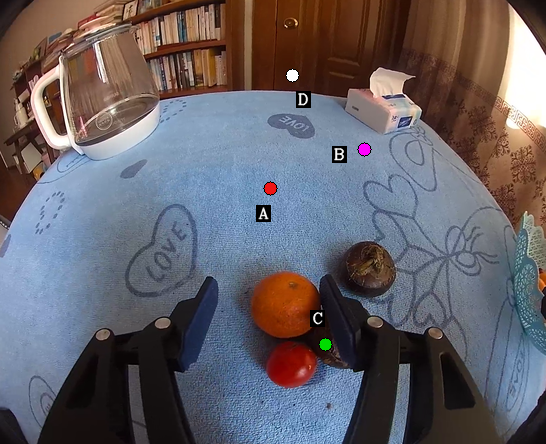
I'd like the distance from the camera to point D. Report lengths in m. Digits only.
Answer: 1.025
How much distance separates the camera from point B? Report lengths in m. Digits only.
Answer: 0.255
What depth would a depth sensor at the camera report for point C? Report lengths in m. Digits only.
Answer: 0.099
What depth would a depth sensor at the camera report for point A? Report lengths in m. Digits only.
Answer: 0.197
